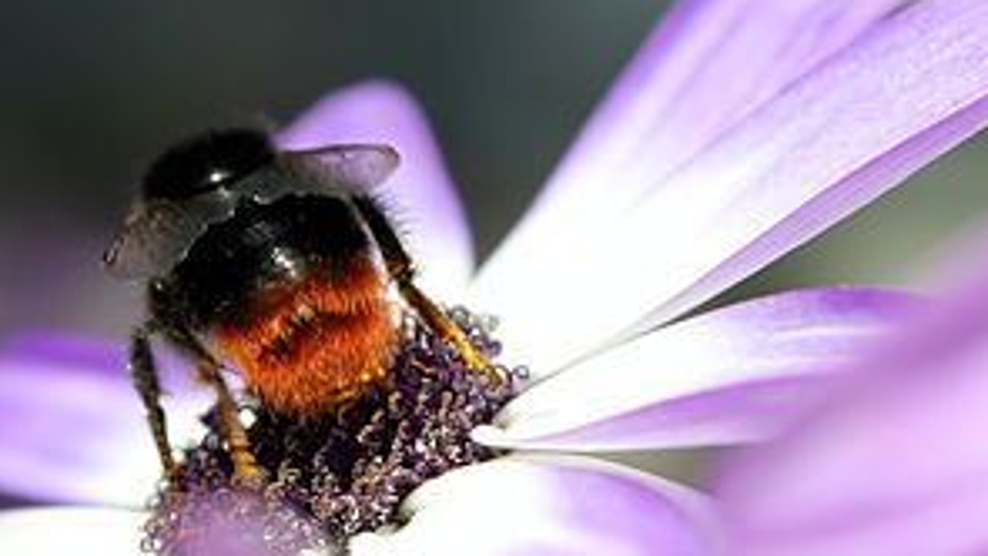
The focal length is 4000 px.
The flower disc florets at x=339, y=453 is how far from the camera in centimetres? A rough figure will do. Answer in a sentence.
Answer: The camera is separated from the flower disc florets at x=339, y=453 by 17 cm.
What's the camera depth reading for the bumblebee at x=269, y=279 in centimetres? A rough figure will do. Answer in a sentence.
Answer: In this image, the depth of the bumblebee at x=269, y=279 is roughly 17 cm.
